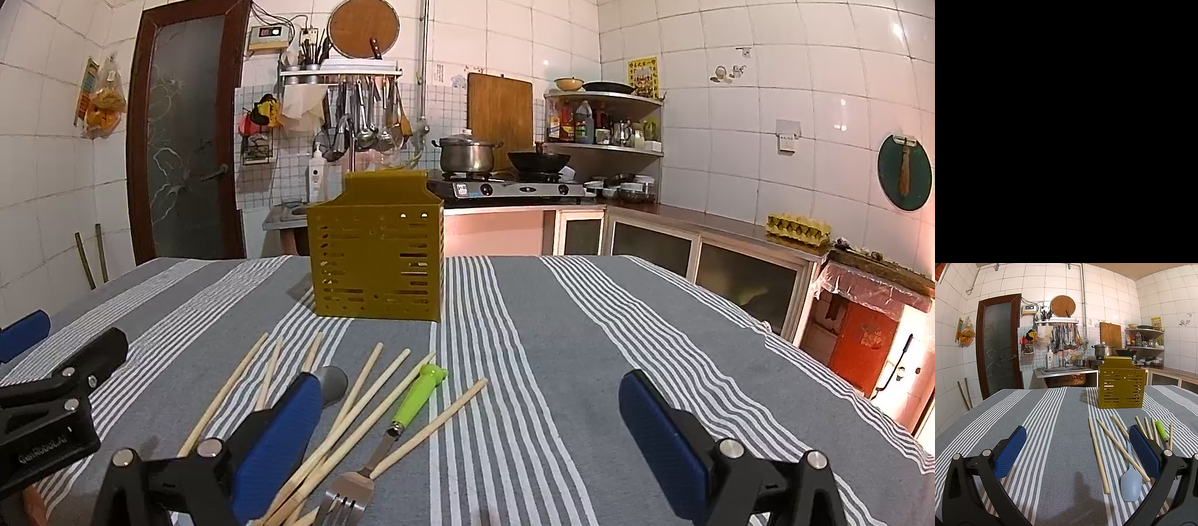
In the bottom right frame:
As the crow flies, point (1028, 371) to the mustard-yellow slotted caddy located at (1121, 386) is 146.7 cm.
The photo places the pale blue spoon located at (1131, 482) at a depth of 12.8 cm.
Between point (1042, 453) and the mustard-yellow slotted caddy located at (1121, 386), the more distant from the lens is the mustard-yellow slotted caddy located at (1121, 386).
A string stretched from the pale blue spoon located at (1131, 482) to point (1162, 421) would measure 23.1 cm.
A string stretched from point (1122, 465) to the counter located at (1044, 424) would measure 21.2 cm.
